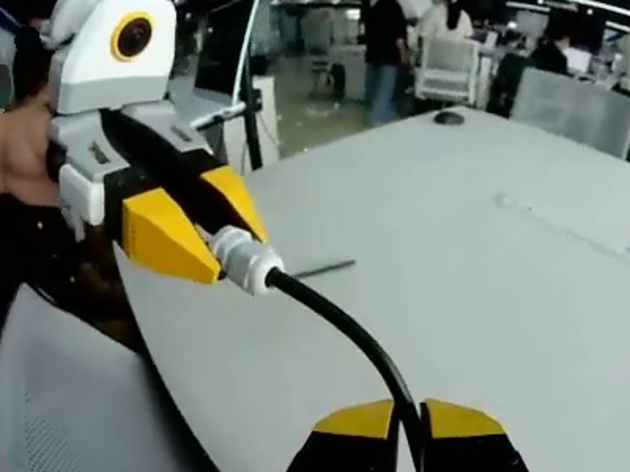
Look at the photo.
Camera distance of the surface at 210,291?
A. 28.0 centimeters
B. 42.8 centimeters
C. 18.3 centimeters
B.
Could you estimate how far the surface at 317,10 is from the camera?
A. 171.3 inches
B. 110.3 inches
A.
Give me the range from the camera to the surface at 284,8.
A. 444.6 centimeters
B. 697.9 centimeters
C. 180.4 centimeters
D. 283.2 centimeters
A.
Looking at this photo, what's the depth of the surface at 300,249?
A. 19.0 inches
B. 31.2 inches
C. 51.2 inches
A.
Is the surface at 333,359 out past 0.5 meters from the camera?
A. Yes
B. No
B.
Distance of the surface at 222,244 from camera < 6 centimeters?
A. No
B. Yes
A.
